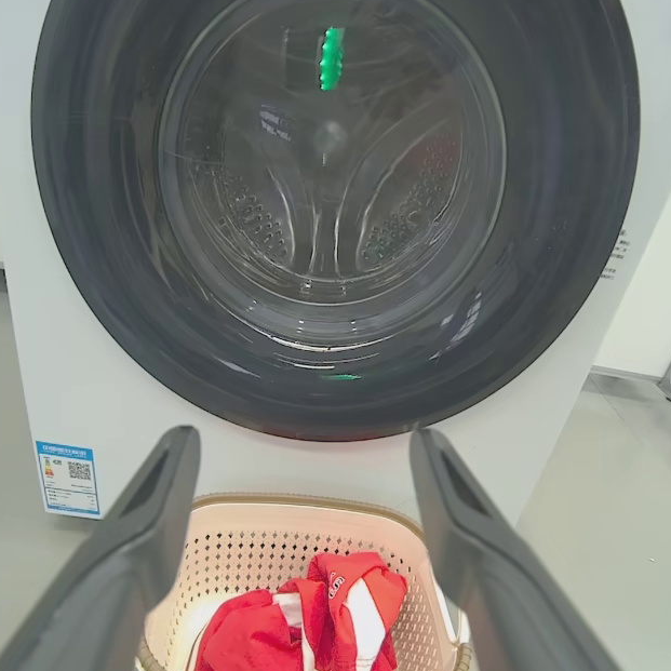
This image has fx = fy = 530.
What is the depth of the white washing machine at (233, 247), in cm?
49.6
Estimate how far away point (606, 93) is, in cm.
38.1
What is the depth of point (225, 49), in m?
0.434
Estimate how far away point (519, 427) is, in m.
0.585
